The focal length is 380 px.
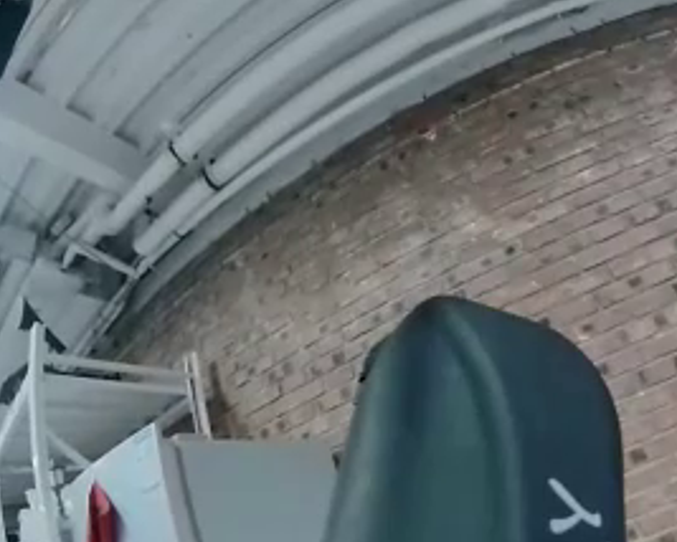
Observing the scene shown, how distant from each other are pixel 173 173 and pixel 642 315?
5.444 feet

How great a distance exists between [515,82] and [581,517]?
156.5 centimetres

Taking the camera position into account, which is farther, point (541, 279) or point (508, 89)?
point (508, 89)

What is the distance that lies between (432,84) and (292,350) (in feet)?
3.774

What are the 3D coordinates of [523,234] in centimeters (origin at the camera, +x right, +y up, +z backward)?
(52.4, 13.0, -104.8)

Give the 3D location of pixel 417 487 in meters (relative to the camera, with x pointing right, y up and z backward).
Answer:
(0.013, -0.042, -0.066)

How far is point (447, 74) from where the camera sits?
1489mm

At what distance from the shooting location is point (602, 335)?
0.806 metres

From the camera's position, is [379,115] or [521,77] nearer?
[521,77]

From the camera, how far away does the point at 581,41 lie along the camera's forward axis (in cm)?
122.4

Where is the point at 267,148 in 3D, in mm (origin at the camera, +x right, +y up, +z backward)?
(-272, 458, -1535)

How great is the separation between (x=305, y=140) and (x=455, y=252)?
2.369 ft

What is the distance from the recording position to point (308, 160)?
5.674ft

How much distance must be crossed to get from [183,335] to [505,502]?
6.417 ft

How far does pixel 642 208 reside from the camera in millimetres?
867

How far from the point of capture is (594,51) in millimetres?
1175

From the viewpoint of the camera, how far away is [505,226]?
42.92 inches

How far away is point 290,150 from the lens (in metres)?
1.532

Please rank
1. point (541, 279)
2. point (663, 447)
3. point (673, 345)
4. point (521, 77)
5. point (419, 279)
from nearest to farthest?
point (663, 447), point (673, 345), point (541, 279), point (419, 279), point (521, 77)

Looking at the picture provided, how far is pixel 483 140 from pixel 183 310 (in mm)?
1502

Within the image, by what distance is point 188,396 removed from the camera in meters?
1.506

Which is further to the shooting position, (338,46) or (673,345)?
(338,46)

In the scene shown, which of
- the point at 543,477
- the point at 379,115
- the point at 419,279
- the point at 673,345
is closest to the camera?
the point at 543,477
